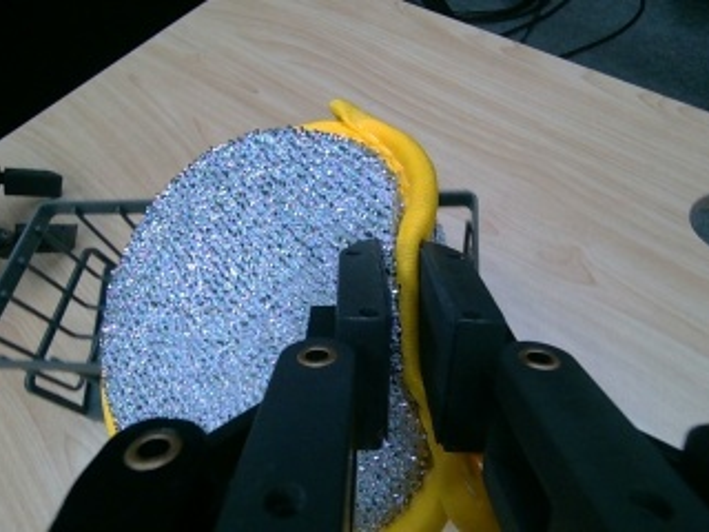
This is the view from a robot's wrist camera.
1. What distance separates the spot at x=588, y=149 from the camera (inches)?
About 13.7 inches.
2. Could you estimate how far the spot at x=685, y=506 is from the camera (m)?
It's about 0.047 metres away.
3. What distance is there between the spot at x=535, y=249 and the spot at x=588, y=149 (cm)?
About 9.8 centimetres apart.
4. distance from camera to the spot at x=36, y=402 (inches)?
It's roughly 12.4 inches from the lens.
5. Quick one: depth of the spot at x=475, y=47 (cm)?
That's 42.5 centimetres.
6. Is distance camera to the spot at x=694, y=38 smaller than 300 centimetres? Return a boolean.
True
